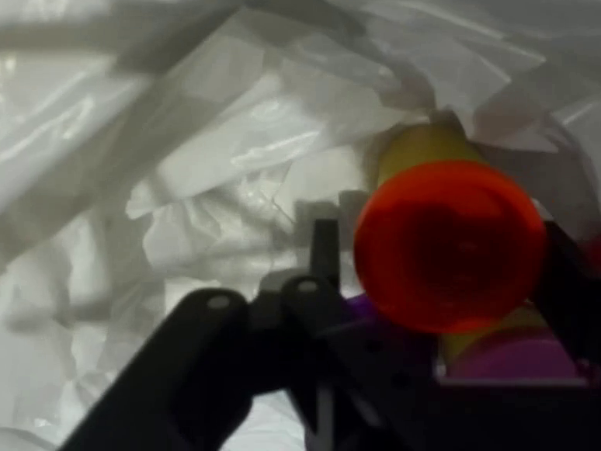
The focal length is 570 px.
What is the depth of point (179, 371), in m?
0.095
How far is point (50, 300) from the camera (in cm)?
17.5
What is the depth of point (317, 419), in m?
0.107
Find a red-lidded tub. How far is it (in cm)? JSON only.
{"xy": [444, 230], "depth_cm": 14.9}
